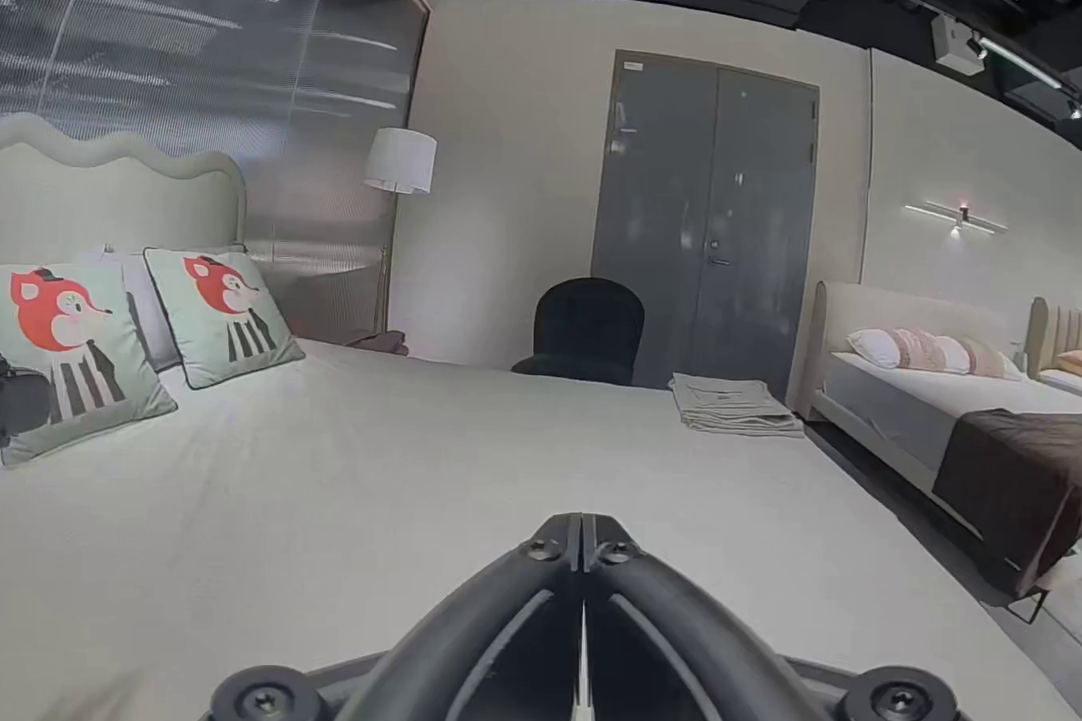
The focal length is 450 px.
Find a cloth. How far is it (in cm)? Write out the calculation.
Position in the image: (735, 407)
Opposite edges: (675, 400), (790, 411)
Size in the image = √((790 − 675)² + (411 − 400)²) = 116 px
True size ≈ 29.8 cm
Distance = focal length × true size / size in the image = 450 × 29.8 / 116 = 115.6 cm
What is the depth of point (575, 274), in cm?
285.1
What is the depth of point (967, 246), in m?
2.72
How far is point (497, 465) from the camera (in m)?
0.74
